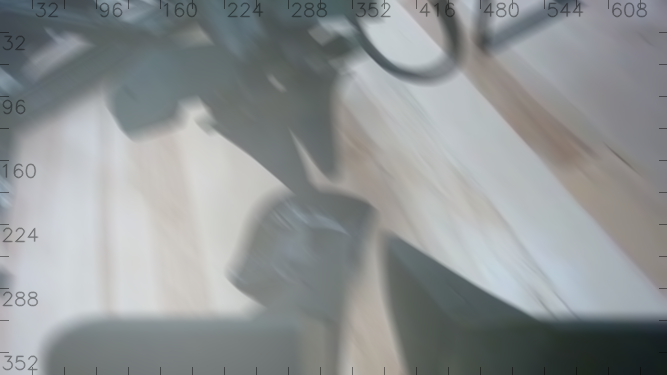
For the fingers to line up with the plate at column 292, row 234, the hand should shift 4 cm left.
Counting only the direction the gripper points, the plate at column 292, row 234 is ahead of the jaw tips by 12 cm.
